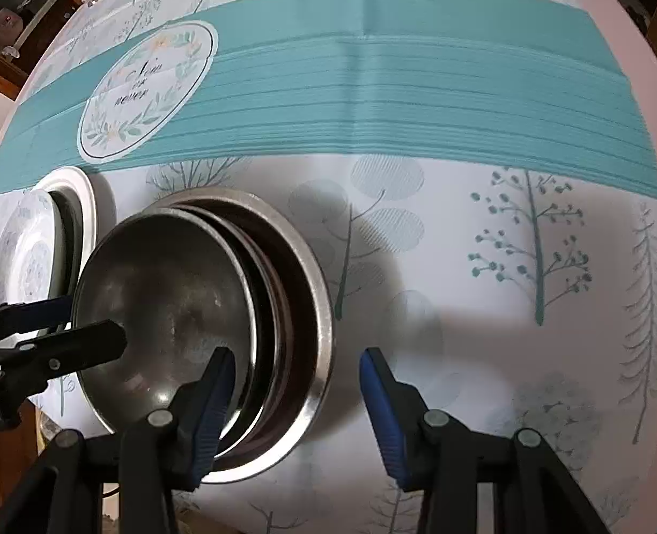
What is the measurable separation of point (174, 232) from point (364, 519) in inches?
7.43

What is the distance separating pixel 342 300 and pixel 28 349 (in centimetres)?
15.8

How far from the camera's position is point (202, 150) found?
22.6 centimetres

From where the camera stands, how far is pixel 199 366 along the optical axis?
0.147 meters

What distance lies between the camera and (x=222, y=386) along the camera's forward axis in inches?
3.80

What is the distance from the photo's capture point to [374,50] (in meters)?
0.214

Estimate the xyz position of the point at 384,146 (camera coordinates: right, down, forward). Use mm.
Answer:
(36, -75, 195)

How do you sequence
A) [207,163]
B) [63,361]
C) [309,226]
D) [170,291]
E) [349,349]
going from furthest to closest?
[207,163] > [309,226] > [349,349] > [170,291] > [63,361]

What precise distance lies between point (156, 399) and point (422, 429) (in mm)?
129

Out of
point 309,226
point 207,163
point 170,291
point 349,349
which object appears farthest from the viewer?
point 207,163

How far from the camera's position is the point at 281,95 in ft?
0.726

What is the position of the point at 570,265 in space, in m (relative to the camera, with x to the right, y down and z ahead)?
(0.144, -0.001, 0.155)

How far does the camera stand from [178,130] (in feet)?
0.781

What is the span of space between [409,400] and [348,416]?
0.087 meters

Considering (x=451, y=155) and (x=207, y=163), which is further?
(x=207, y=163)

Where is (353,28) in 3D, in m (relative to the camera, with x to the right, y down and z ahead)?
(0.026, -0.201, 0.224)

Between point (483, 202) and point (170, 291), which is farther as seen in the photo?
point (483, 202)

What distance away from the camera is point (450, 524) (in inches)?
1.77

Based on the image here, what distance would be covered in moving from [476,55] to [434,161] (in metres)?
0.111

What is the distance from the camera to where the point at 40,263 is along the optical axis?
23.2cm

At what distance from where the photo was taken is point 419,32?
8.27 inches

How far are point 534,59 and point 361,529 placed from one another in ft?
1.157

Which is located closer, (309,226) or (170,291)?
(170,291)
